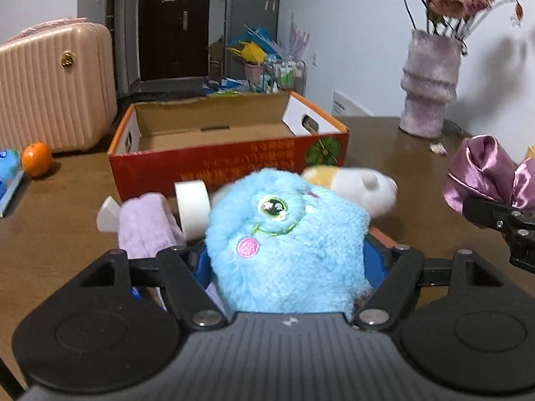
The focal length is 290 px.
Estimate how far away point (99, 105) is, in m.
0.42
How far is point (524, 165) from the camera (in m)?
0.17
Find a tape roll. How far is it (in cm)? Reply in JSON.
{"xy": [192, 194], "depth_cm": 26.7}
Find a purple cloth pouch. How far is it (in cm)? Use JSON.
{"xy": [480, 170], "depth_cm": 16.4}
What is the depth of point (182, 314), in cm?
6.0
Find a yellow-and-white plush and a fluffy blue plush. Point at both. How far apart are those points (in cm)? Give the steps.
Yellow-and-white plush: at (366, 187), depth ≈ 26.3 cm
Fluffy blue plush: at (285, 241), depth ≈ 11.6 cm
Difference across the image ≈ 7.4 cm
Depth difference = 26.3 - 11.6 = 14.7 cm
Distance = √(difference across the image² + depth difference²) = √(7.4² + 14.7²) = 16.5 cm
